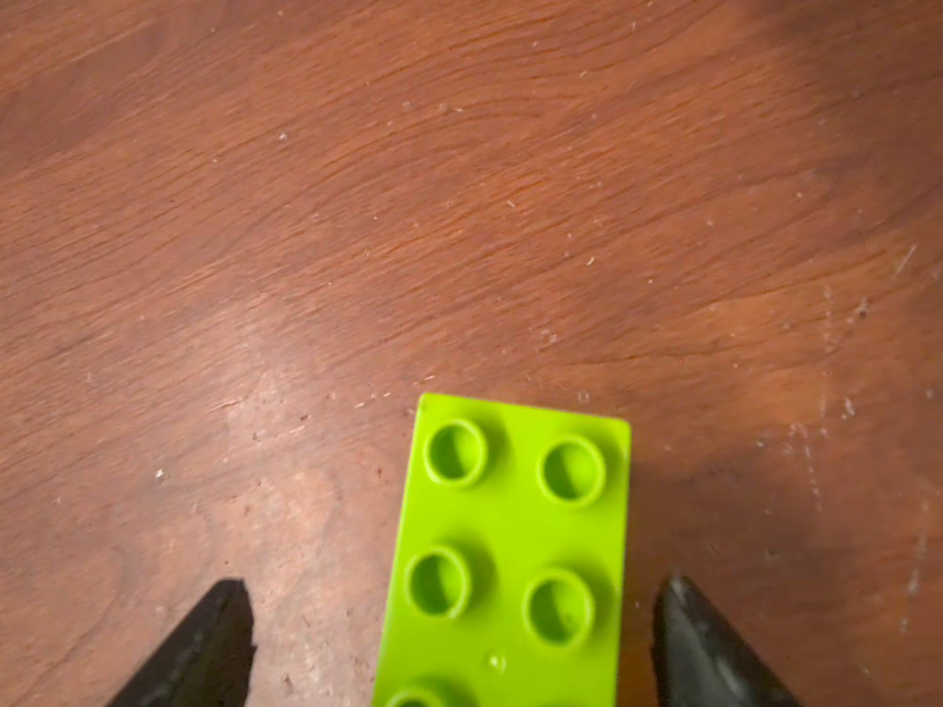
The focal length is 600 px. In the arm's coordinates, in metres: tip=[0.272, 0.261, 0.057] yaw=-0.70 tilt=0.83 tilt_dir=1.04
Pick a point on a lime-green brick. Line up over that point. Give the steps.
Lime-green brick: pixel (509, 583)
Where the gripper would land: (458, 615)
Offset right in the picture ≈ 0.010 m
Offset up in the picture ≈ 0.006 m
Picture right, in the arm's axes = (cos(yaw), sin(yaw)) = (cos(-0.70), sin(-0.70)) = (0.765, -0.644)
Picture up, in the arm's axes = (-sin(yaw), cos(yaw)) = (0.644, 0.765)
Move = offset right × picture right + offset up × picture up = 0.010 × (0.765, -0.644) + 0.006 × (0.644, 0.765) = (0.012, -0.002) m
New position = tip + move = (0.272, 0.261) + (0.012, -0.002) = (0.284, 0.259) m
Length of the move = √(0.012² + (-0.002)²) = 0.012 m
Lined up before the move (within 0.02 m)? 0.012 < 0.02, so yes
